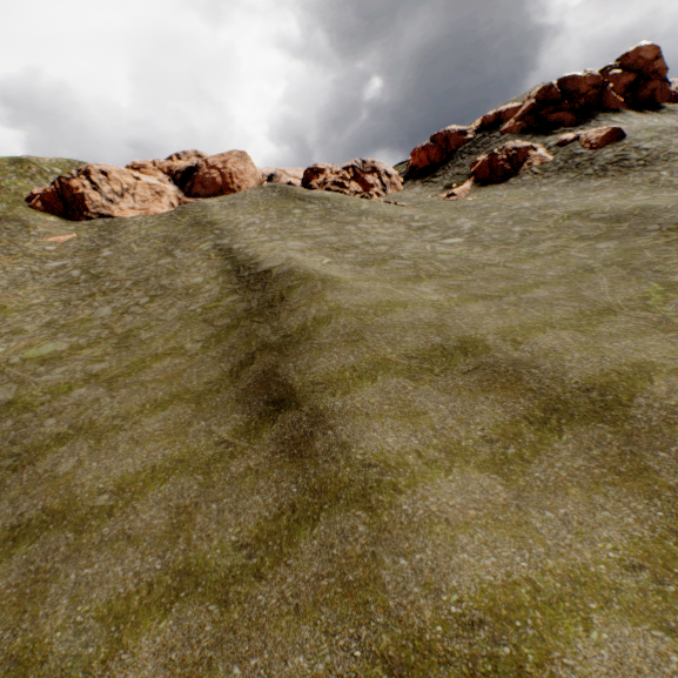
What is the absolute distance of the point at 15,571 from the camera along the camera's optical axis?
7908mm

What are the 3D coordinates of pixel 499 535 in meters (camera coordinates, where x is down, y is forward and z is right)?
(3.49, 6.76, 2.85)

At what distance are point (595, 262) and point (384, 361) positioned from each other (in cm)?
1270

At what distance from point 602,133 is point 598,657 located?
131ft

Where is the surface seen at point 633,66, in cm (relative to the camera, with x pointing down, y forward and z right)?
(-3140, 4443, 3389)

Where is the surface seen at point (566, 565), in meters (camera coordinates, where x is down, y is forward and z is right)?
(3.74, 6.29, 3.75)

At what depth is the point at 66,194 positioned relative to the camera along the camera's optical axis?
38935 millimetres

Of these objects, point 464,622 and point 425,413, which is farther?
point 425,413

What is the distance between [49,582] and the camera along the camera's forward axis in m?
7.55

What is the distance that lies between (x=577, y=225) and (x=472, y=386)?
1751 centimetres

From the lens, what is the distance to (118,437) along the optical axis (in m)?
11.0

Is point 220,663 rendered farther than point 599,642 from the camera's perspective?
Yes

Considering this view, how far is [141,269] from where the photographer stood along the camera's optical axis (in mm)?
24046

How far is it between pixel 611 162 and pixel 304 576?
37258mm

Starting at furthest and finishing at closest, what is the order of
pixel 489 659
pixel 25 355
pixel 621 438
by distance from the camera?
pixel 25 355
pixel 621 438
pixel 489 659

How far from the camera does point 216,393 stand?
12.1 m

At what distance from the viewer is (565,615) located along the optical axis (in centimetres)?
552

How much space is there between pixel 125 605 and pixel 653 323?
16.2m

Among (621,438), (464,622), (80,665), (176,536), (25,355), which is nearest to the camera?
(464,622)

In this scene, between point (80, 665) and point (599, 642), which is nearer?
point (599, 642)

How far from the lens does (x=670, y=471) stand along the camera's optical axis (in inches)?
303

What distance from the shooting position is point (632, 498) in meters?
7.44

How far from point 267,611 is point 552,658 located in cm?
422
